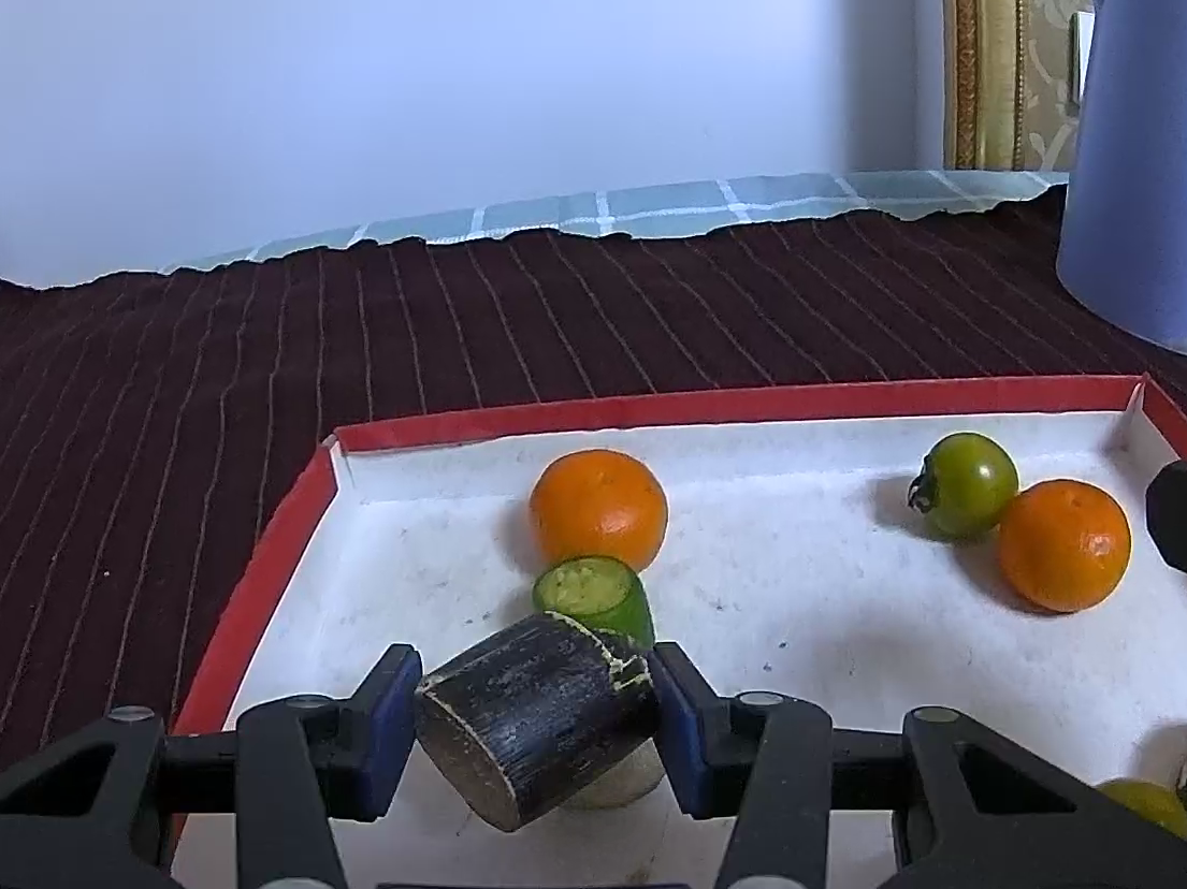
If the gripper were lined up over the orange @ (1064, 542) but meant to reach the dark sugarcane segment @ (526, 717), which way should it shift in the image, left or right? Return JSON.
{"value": "left"}

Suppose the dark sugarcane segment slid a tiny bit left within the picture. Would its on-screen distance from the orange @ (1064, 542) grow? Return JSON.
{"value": "yes"}

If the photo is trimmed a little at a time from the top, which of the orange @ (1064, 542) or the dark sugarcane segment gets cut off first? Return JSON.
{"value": "the orange"}

